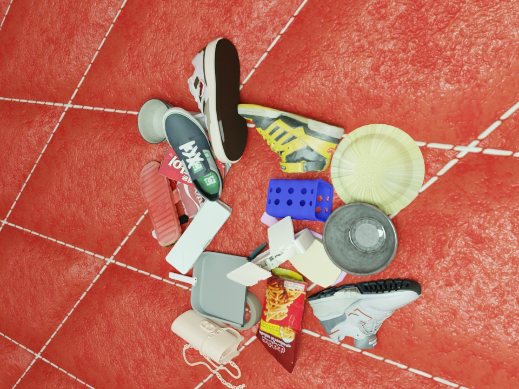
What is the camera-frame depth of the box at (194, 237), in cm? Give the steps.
Edge pixels: (222, 202), (174, 268)
True span parallel to the image plane ~ 19.9 cm
Apparent span = sqrt((222 - 174)**2 + (268 - 202)**2) = 82 px
Focal length ~ 500 px
Depth = focal length * true span / apparent span = 500 * 19.9 / 82 = 121.3 cm
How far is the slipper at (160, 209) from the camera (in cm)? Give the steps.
Edge pixels: (148, 163), (172, 244)
True span parallel to the image plane ~ 22.5 cm
Apparent span = sqrt((172 - 148)**2 + (244 - 163)**2) = 84 px
Depth = focal length * true span / apparent span = 500 * 22.5 / 84 = 133.9 cm
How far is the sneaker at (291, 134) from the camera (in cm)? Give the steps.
Edge pixels: (237, 106), (342, 137)
True span parallel to the image plane ~ 23.4 cm
Apparent span = sqrt((342 - 237)**2 + (137 - 106)**2) = 109 px
Depth = focal length * true span / apparent span = 500 * 23.4 / 109 = 107.3 cm
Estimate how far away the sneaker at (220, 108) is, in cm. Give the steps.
Edge pixels: (214, 39), (229, 163)
True span parallel to the image plane ~ 28.6 cm
Apparent span = sqrt((229 - 214)**2 + (163 - 39)**2) = 125 px
Depth = focal length * true span / apparent span = 500 * 28.6 / 125 = 114.4 cm
